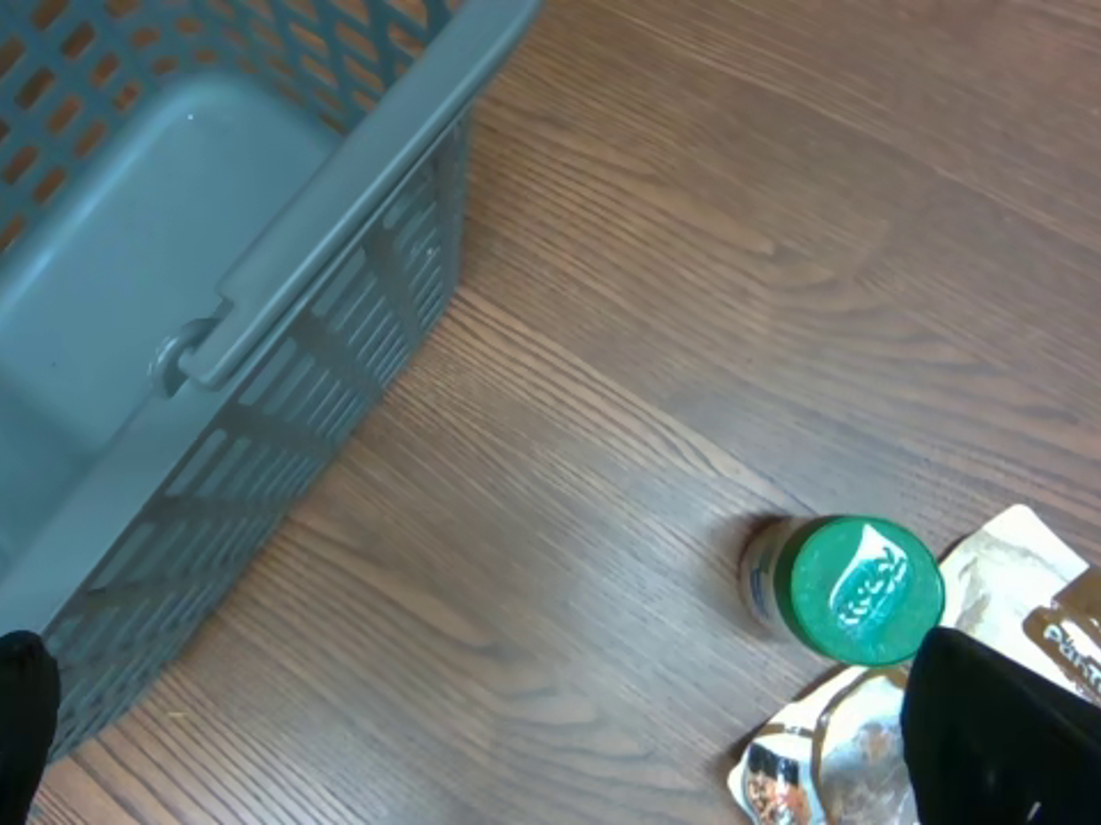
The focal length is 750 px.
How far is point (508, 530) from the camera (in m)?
0.43
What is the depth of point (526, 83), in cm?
47.1
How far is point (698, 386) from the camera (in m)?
0.43
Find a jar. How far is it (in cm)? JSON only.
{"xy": [859, 587], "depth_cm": 32.0}
